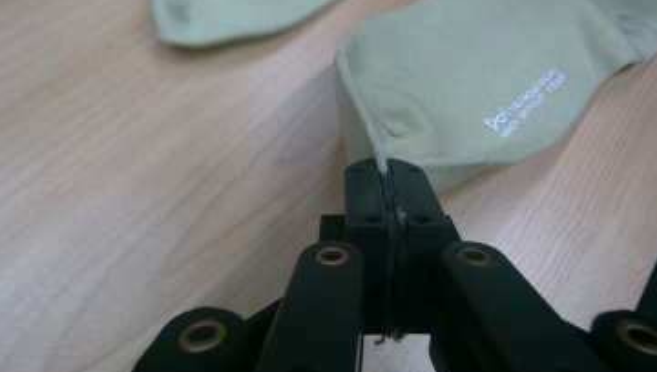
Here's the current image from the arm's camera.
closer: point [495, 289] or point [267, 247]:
point [495, 289]
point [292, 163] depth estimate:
13.9 cm
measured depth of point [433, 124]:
13.9 cm
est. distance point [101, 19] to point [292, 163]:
9.5 cm
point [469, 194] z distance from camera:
13.7 cm
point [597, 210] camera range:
14.5 cm
